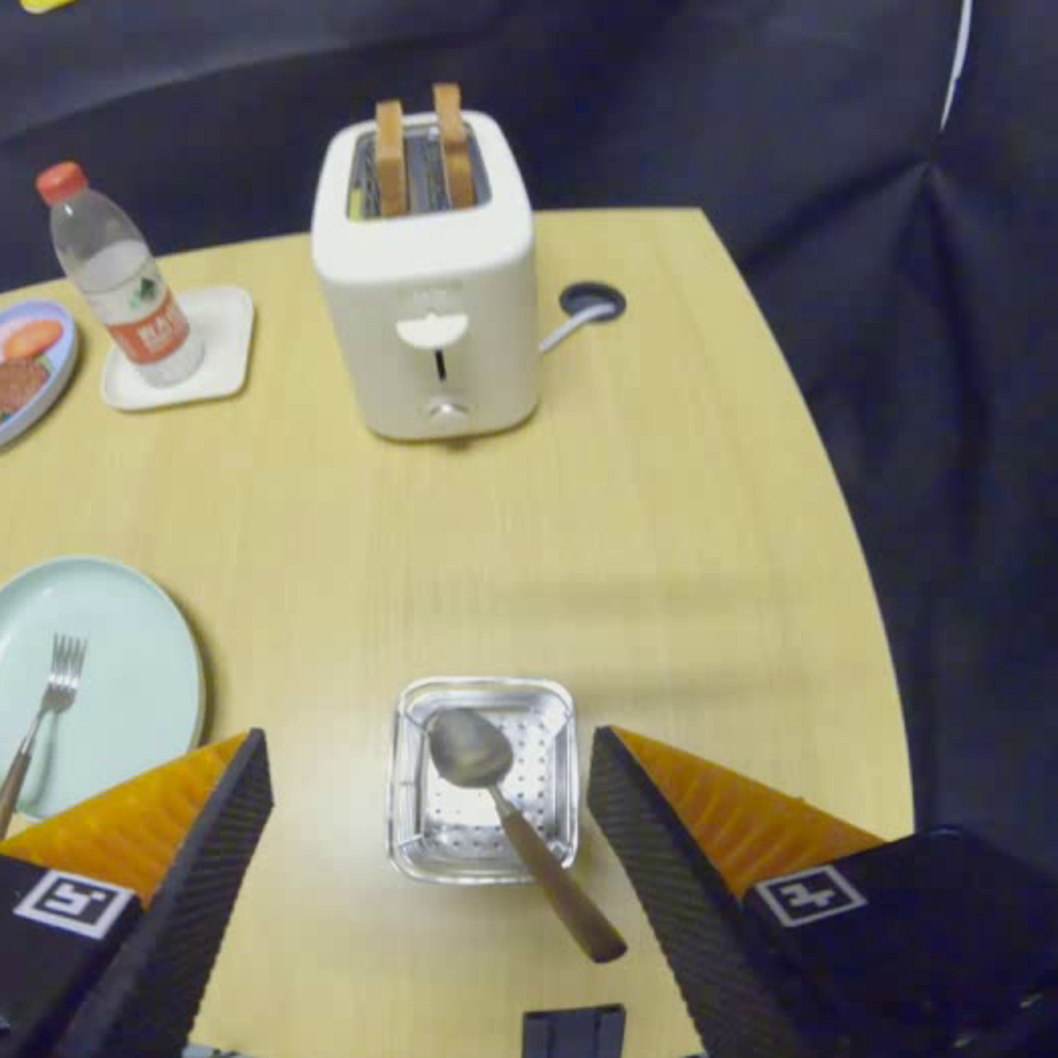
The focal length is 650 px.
Before I do anything, I need to know how wide the cream toaster is. Measure in mm. Roughly is fine.
111mm

From the camera, how far is the plate @ x=122, y=731, in mm? Roughly is fine.
339mm

I'd like the distance from the camera to the white coaster @ x=221, y=303. Measure in mm. Roughly is fine.
566mm

